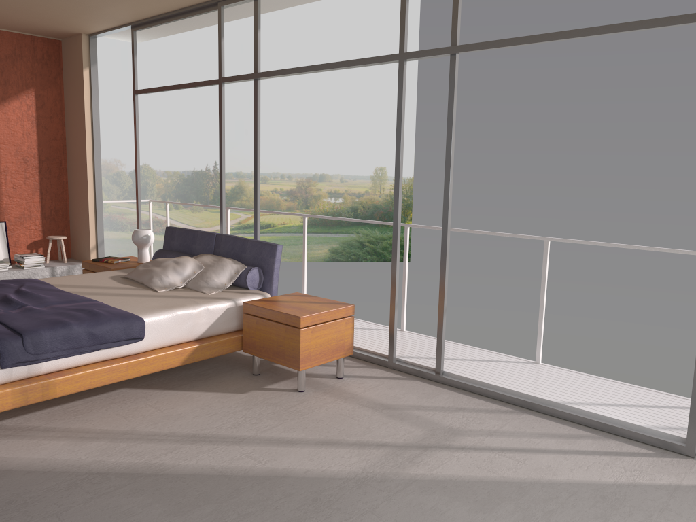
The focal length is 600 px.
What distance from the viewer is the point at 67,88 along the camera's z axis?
7.87 metres

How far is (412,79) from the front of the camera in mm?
25007

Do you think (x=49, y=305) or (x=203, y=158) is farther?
(x=203, y=158)

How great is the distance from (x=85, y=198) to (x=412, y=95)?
1929cm

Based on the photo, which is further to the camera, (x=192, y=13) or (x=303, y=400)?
(x=192, y=13)

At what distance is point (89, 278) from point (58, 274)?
2705 mm

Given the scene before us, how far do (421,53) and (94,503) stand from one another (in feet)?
11.4

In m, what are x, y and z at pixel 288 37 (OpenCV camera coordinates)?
(-2.37, -8.90, 24.01)

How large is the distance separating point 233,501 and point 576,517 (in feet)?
5.25

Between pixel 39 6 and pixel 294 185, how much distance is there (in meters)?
18.7

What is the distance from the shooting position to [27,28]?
23.9 feet

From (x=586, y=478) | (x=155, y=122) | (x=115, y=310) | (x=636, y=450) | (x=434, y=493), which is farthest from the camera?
(x=155, y=122)

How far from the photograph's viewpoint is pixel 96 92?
7673 mm

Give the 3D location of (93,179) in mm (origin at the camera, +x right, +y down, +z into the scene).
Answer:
(-3294, -1051, 7799)

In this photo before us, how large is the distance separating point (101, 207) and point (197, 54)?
17565 millimetres

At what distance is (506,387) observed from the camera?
13.9 ft

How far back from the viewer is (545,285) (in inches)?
184

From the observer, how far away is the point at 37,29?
24.0ft

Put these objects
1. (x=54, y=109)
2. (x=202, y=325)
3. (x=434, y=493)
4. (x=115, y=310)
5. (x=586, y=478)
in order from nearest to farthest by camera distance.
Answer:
(x=434, y=493) < (x=586, y=478) < (x=115, y=310) < (x=202, y=325) < (x=54, y=109)

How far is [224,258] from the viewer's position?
509 cm

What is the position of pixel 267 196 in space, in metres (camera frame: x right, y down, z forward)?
(-3.32, -2.65, 24.83)

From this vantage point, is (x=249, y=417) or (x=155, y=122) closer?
(x=249, y=417)

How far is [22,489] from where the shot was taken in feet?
9.53
